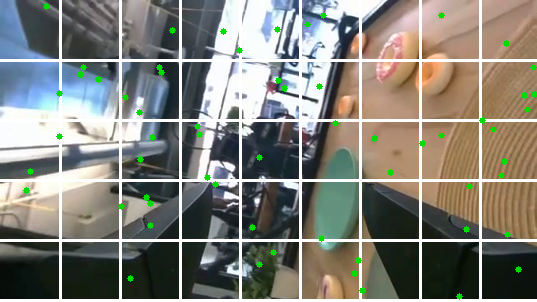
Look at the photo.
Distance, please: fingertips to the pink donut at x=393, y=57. Straight-line range from the fingertips to the pink donut at x=393, y=57: 39.4 cm.
